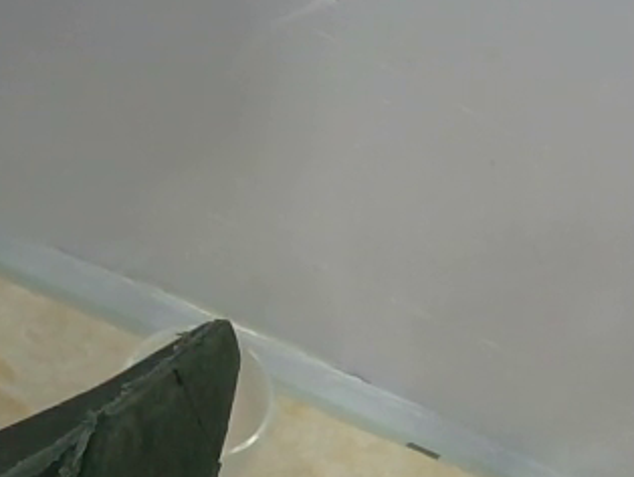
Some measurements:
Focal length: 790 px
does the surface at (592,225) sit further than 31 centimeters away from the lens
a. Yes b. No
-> a
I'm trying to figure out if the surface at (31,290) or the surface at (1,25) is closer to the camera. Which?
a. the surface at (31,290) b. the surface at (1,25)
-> b
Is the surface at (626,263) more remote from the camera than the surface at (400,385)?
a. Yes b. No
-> b
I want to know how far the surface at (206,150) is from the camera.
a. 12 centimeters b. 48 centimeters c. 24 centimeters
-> b
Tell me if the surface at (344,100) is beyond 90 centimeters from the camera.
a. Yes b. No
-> b
